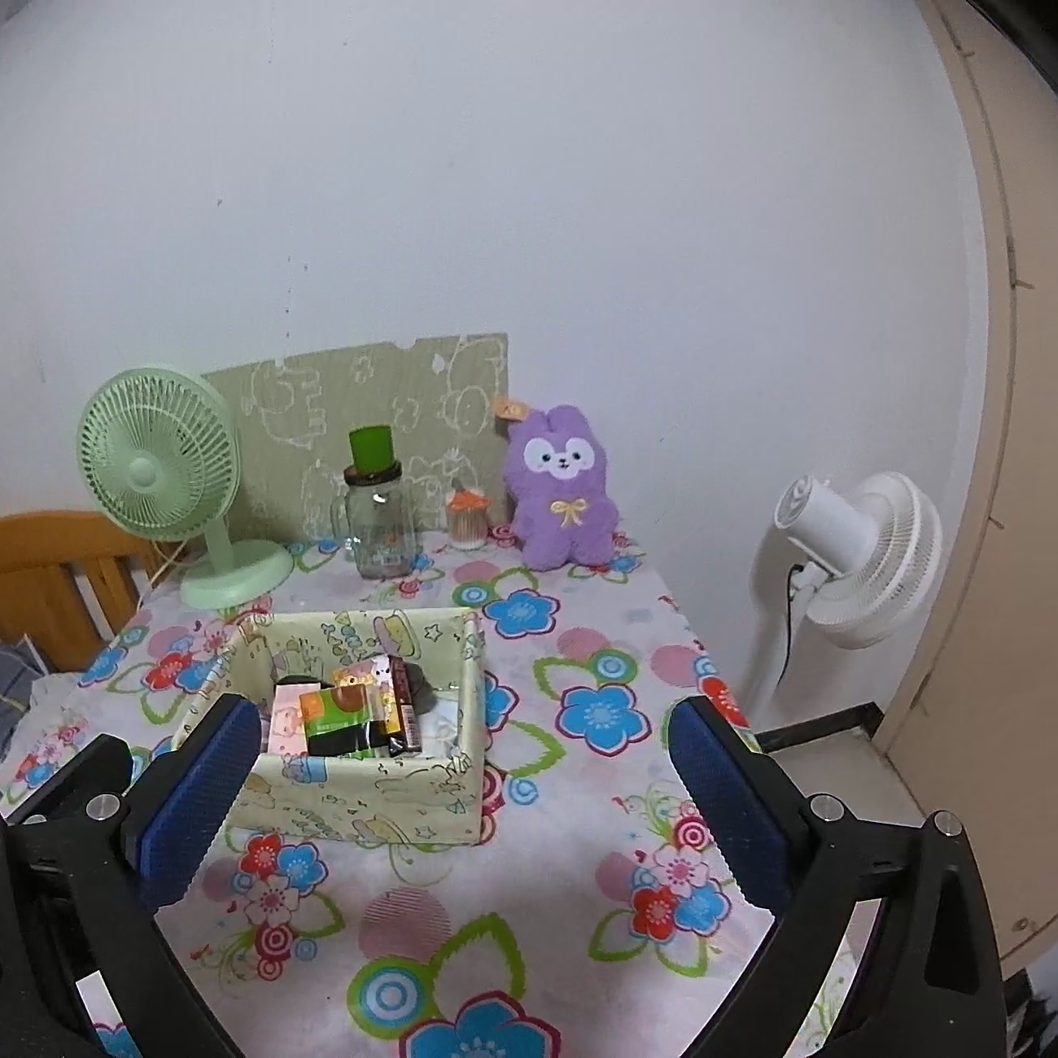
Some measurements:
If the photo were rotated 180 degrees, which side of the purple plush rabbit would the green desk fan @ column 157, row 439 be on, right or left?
Right
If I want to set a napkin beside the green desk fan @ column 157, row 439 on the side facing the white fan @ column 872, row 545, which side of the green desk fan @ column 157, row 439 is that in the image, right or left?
Right
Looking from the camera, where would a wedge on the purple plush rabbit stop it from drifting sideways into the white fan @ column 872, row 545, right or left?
Right
